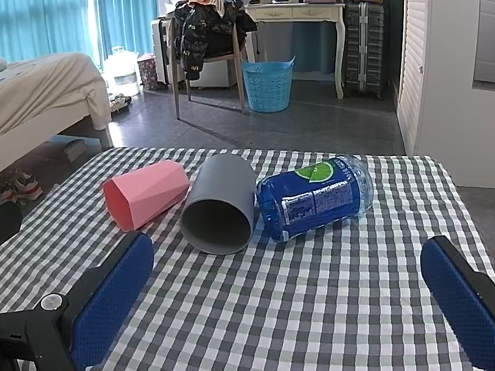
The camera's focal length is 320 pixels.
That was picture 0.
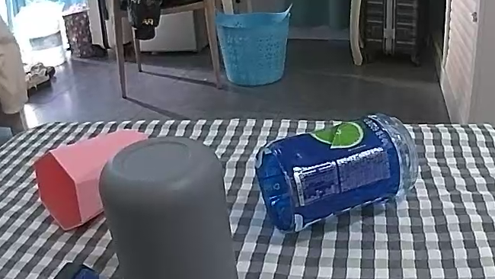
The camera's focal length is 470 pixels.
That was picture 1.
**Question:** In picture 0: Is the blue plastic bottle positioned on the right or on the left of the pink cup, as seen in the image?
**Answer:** Right

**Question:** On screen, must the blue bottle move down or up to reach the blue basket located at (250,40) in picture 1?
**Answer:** Up

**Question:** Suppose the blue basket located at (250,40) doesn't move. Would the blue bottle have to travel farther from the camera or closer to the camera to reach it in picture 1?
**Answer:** Farther

